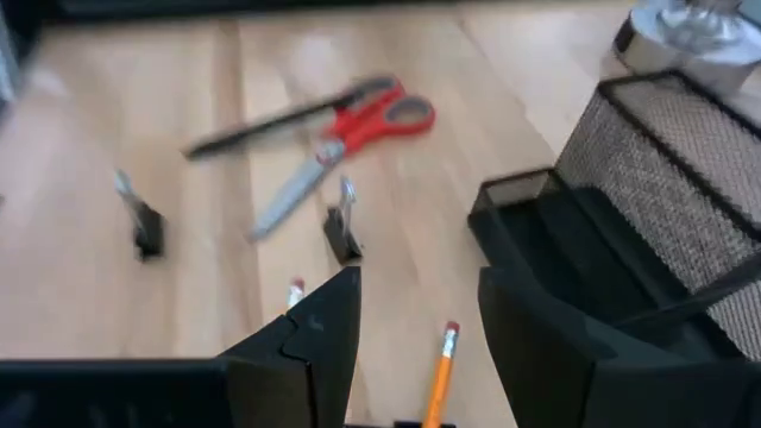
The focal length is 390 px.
Operator: Is the pencil seen at (440, 381) left or right of the robot hand? Answer in a sentence.
Robot: With respect to the fingers, the pencil seen at (440, 381) is located on the right.
Operator: gripper cam: up or down to line up with the pencil seen at (440, 381)? Answer in a sentence.
Robot: In my own camera frame, to point at the pencil seen at (440, 381) I have to go down.
Operator: What advance is still needed to bring the fingertips level with the pencil seen at (440, 381)? Answer in a sentence.
Robot: Along where the gripper points, the separation between its tips and the pencil seen at (440, 381) is 5.8 centimeters.
